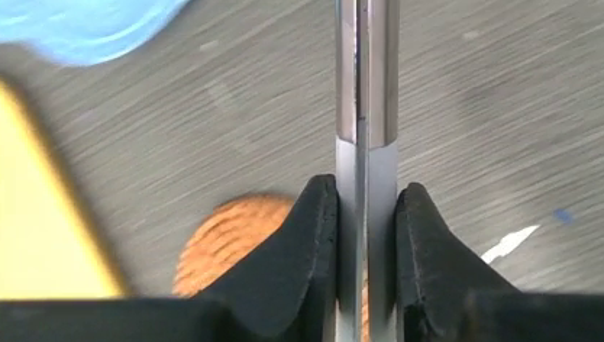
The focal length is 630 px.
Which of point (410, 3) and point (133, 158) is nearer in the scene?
point (410, 3)

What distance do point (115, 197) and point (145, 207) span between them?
0.061 ft

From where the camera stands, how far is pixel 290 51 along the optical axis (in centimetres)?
28.7

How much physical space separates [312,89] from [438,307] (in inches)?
8.63

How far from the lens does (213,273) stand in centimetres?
32.3

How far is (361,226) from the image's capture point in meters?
0.118

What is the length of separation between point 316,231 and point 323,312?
21 mm

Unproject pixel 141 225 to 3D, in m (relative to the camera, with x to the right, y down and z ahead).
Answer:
(-0.082, 0.027, 0.340)

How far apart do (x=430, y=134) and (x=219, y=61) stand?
0.351 ft

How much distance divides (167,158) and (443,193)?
14.0 cm

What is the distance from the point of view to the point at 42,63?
1.123ft

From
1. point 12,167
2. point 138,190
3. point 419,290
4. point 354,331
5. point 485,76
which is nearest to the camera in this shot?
point 419,290

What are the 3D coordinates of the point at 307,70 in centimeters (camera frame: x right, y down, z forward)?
(0.3, -4.6, 28.6)

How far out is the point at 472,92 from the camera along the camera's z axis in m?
0.259

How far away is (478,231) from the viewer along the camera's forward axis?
0.889 ft

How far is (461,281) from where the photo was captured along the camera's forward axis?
0.085 meters

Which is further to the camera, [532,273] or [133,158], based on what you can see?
[133,158]

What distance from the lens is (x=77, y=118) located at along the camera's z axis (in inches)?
13.44

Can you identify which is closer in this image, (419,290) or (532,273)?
(419,290)

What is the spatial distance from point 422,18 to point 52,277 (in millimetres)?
246

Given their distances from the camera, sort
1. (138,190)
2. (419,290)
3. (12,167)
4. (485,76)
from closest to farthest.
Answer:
(419,290), (485,76), (138,190), (12,167)

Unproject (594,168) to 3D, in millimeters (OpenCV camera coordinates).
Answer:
(121, -1, 246)

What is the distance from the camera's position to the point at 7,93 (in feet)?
1.152
